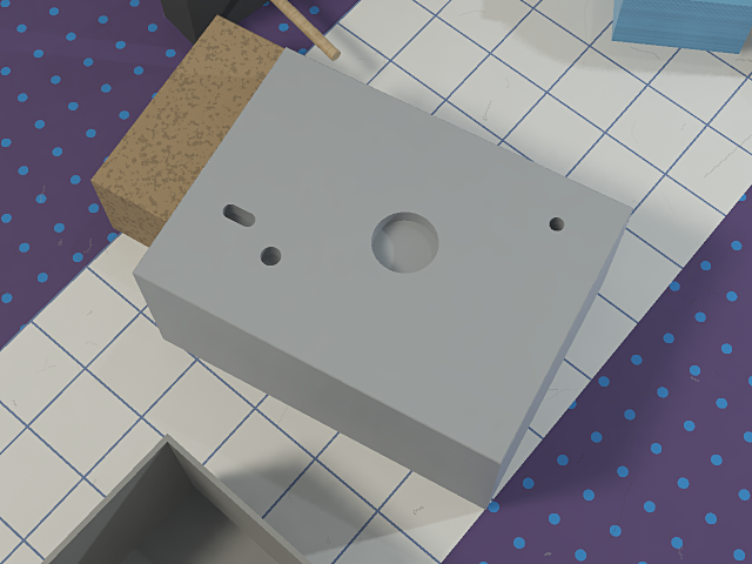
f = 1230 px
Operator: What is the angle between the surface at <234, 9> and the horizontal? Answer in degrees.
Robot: 90
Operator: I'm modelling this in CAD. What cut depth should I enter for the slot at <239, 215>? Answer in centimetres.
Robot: 1
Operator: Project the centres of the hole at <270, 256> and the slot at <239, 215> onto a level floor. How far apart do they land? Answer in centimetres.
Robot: 2
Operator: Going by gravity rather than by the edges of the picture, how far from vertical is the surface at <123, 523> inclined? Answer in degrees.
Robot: 0
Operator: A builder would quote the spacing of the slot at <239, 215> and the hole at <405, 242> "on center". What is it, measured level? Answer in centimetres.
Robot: 7
